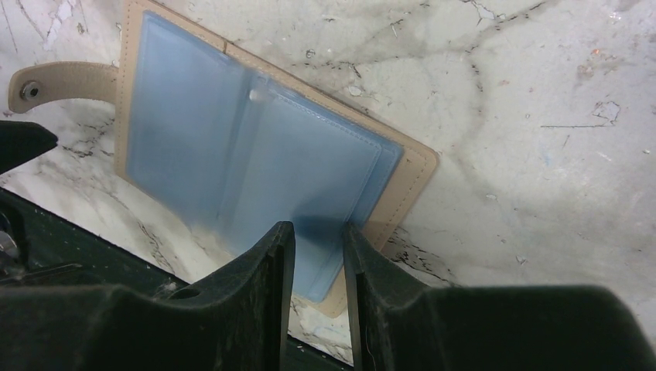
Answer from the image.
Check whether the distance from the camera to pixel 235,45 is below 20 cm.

Yes.

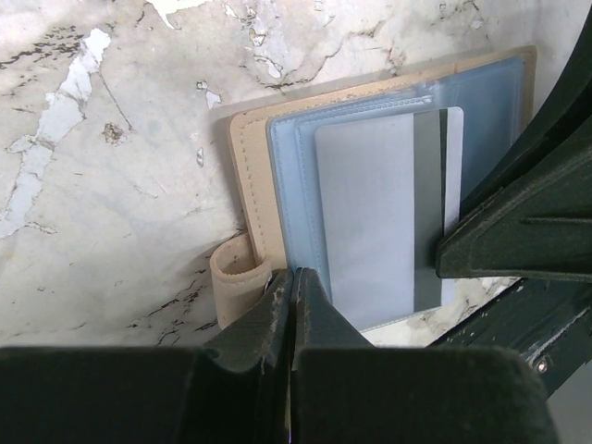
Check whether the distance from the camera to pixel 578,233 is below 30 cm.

Yes.

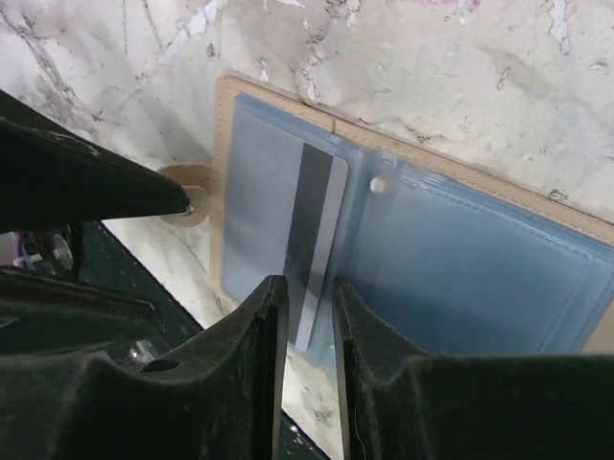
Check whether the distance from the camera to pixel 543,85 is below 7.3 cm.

No.

